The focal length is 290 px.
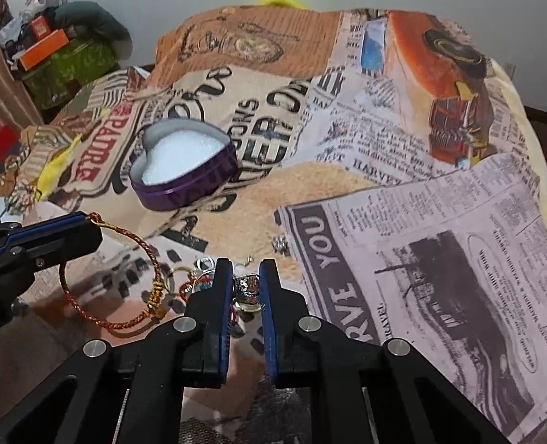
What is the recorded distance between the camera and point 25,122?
120.2 centimetres

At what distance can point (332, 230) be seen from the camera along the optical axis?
202 millimetres

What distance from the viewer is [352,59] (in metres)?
0.50

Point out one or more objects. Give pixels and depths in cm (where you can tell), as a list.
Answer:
- loose earring [280,244]: 18.9 cm
- silver ring [247,288]
- bedspread [413,215]: 22.0 cm

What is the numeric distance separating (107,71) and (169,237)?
1.76m

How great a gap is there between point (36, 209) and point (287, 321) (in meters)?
0.31

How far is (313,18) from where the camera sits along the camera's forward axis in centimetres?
56.8

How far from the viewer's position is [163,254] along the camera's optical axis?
18.0 cm

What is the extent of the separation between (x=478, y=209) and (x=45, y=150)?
1010 millimetres

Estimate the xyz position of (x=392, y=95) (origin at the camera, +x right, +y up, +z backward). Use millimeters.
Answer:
(176, 177, -364)

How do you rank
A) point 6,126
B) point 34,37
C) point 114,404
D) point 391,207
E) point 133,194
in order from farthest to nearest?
point 34,37 → point 6,126 → point 133,194 → point 391,207 → point 114,404

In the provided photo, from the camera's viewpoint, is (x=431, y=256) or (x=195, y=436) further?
(x=431, y=256)

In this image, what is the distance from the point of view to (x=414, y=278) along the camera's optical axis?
17.8cm

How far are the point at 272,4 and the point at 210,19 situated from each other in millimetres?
781

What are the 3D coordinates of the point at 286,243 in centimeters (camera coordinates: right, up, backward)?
(0.9, -1.4, -19.0)

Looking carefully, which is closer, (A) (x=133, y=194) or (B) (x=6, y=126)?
(A) (x=133, y=194)

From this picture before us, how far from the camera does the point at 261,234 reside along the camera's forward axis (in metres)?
0.19

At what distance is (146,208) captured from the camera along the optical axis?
0.25 meters
